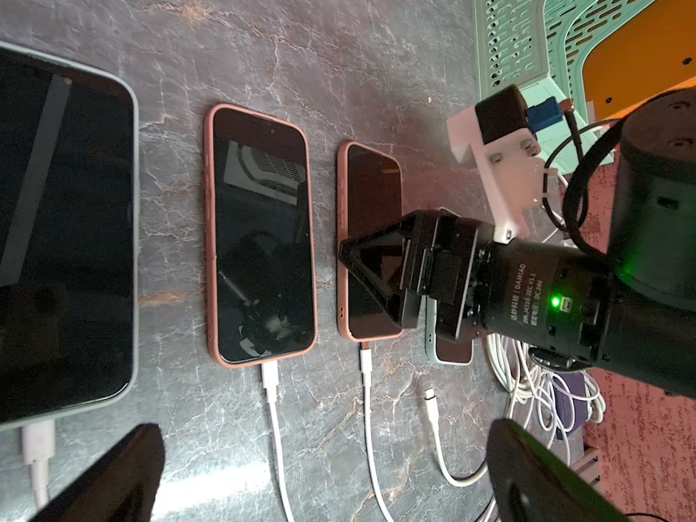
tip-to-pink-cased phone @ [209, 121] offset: left 7.0 cm / up 5.7 cm / forward 15.3 cm
